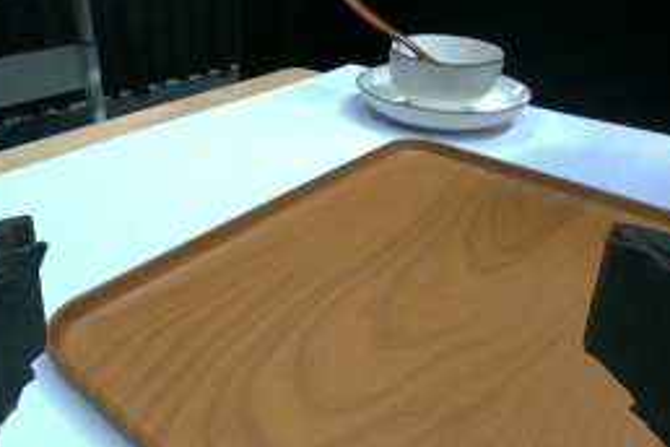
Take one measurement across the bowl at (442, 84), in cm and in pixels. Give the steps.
Physical size ≈ 10.5 cm
Edges: (390, 71), (499, 71)
Size in the image = 499 − 390 = 109 px
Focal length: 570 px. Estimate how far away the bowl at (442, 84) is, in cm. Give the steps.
Distance = focal length × physical size / size in the image = 570 × 10.5 / 109 = 54.9 cm
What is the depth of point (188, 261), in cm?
35.5
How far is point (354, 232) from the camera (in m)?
0.389
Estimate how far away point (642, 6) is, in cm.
75.9
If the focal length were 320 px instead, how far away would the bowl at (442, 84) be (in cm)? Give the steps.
Distance = focal length × physical size / size in the image = 320 × 10.5 / 109 = 30.8 cm
